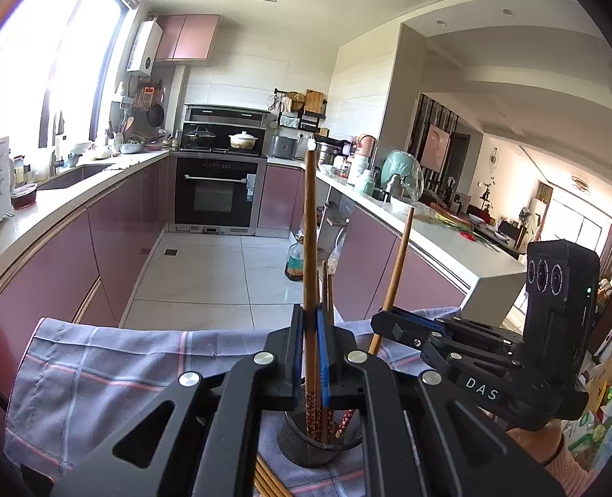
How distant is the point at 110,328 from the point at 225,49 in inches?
109.42

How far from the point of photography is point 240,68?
1982mm

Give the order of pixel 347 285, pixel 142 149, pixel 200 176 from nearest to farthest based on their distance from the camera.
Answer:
pixel 347 285
pixel 142 149
pixel 200 176

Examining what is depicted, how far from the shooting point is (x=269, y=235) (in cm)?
241.5

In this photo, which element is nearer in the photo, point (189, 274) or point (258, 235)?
point (189, 274)

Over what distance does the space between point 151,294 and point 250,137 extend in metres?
1.621

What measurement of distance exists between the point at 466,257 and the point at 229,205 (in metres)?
1.976

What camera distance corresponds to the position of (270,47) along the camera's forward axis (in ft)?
6.346

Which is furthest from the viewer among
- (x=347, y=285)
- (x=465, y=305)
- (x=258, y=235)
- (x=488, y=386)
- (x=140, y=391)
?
(x=258, y=235)

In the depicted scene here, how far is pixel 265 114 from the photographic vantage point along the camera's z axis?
2255 mm

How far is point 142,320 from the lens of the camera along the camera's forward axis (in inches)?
43.55

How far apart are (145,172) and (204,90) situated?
1371 millimetres

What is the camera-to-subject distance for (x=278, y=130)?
240.0cm

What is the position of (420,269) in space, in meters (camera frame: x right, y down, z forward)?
(0.415, 0.077, 0.803)

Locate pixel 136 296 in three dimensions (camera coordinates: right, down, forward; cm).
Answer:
(-108.8, 30.4, 124.7)

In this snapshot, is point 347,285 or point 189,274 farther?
point 189,274

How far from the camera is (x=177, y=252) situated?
181.1 cm

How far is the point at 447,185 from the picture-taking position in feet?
7.745

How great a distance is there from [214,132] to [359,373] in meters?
2.502

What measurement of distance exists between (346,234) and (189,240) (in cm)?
144.4

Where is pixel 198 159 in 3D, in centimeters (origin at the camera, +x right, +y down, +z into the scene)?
(-94.0, -78.0, 187.3)

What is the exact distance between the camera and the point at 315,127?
249.8 centimetres

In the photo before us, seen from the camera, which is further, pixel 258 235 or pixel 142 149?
pixel 258 235
